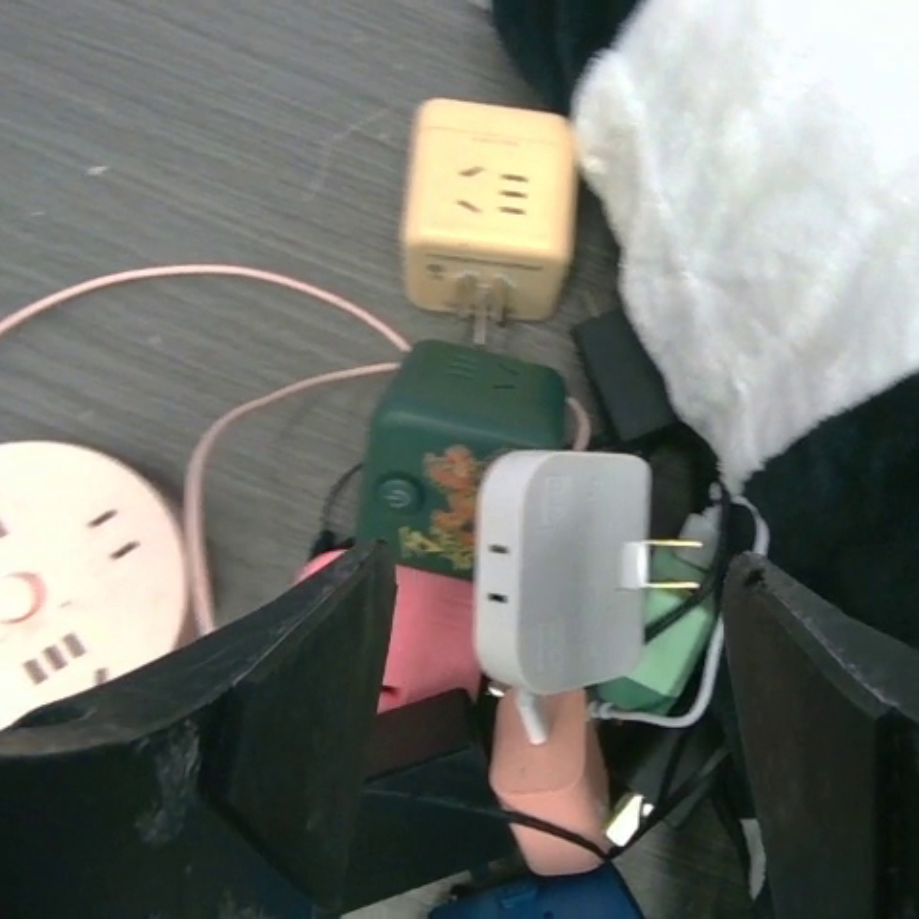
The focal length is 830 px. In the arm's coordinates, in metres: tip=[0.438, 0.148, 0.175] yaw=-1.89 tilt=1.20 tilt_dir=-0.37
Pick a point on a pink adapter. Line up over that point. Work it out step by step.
Pink adapter: at (431, 665)
Going straight down, the gripper lands at: (520, 623)
Offset right in the picture ≈ -0.022 m
Offset up in the picture ≈ -0.005 m
Picture right, in the arm's axes = (cos(yaw), sin(yaw)) = (cos(-1.89), sin(-1.89)) = (-0.314, -0.949)
Picture up, in the arm's axes = (-sin(yaw), cos(yaw)) = (0.949, -0.314)
Move = offset right · picture right + offset up · picture up = -0.022 · (-0.314, -0.949) + (-0.005) · (0.949, -0.314) = (0.002, 0.022) m
New position = tip + move = (0.438, 0.148) + (0.002, 0.022) = (0.440, 0.170) m
Length of the move = √(0.002² + 0.022²) = 0.022 m
Already lined up (within 0.02 m)? 0.022 ≥ 0.02, so no
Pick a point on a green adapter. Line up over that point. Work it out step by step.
Green adapter: at (471, 403)
Going straight down, the gripper lands at: (520, 623)
Offset right in the picture ≈ -0.013 m
Offset up in the picture ≈ 0.066 m
Picture right, in the arm's axes = (cos(yaw), sin(yaw)) = (cos(-1.89), sin(-1.89)) = (-0.314, -0.949)
Picture up, in the arm's axes = (-sin(yaw), cos(yaw)) = (0.949, -0.314)
Move = offset right · picture right + offset up · picture up = -0.013 · (-0.314, -0.949) + 0.066 · (0.949, -0.314) = (0.067, -0.008) m
New position = tip + move = (0.438, 0.148) + (0.067, -0.008) = (0.505, 0.140) m
Length of the move = √(0.067² + (-0.008)²) = 0.067 m
Already lined up (within 0.02 m)? 0.067 ≥ 0.02, so no
